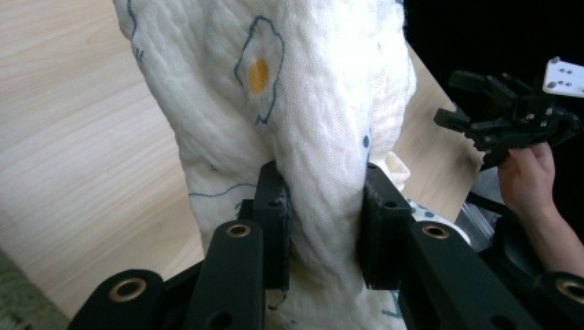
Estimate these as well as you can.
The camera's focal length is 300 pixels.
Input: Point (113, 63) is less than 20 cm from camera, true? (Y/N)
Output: N
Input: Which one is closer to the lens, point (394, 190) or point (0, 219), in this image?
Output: point (394, 190)
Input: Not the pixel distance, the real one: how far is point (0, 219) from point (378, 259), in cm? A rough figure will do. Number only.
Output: 25
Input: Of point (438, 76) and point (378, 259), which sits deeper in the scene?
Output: point (438, 76)
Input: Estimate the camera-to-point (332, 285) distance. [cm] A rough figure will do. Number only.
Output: 9
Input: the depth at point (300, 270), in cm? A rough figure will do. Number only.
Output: 10
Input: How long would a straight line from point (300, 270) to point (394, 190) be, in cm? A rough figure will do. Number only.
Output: 4
